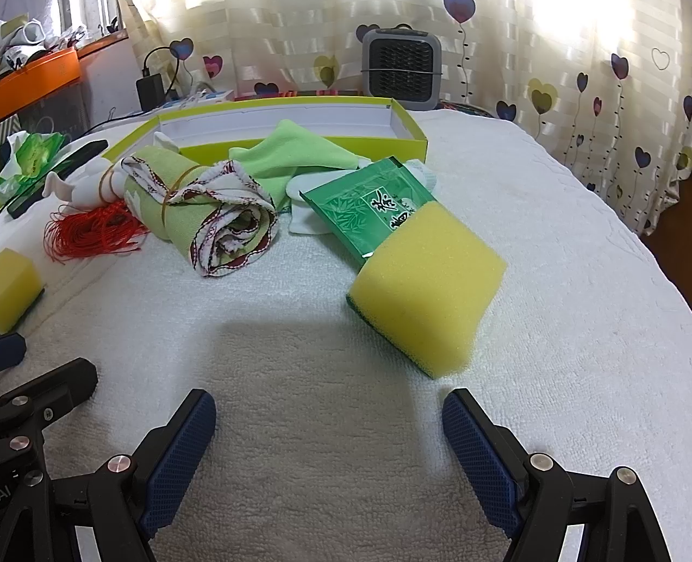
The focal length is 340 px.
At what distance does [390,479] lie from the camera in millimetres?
95

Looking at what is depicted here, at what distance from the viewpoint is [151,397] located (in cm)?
11.2

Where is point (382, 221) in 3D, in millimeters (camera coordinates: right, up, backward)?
(18, 29, -162)

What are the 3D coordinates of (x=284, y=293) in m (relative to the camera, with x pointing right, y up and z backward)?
(-0.029, -0.006, -0.157)

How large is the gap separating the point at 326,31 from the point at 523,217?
50.8cm

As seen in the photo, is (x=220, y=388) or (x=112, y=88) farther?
(x=112, y=88)

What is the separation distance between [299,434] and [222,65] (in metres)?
0.67

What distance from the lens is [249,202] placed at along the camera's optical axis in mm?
149

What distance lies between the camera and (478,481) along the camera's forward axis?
77 mm

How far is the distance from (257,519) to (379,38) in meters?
0.54

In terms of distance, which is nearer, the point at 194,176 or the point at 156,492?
the point at 156,492

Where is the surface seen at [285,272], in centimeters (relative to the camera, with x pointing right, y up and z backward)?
(-3.1, 0.5, -16.9)

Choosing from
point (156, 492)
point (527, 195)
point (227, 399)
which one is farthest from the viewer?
point (527, 195)

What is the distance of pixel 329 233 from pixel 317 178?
3.3 centimetres

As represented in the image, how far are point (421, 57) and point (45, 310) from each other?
518mm

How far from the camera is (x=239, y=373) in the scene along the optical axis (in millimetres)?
124

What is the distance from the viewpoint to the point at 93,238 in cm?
18.7

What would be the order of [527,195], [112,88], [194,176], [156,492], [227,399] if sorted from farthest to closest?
1. [112,88]
2. [527,195]
3. [194,176]
4. [227,399]
5. [156,492]

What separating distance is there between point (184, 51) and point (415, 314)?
25.09 inches

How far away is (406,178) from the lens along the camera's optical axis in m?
0.19

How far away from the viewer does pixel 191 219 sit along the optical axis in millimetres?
151

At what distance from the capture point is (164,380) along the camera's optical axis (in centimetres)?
11.8

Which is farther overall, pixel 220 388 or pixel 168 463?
pixel 220 388
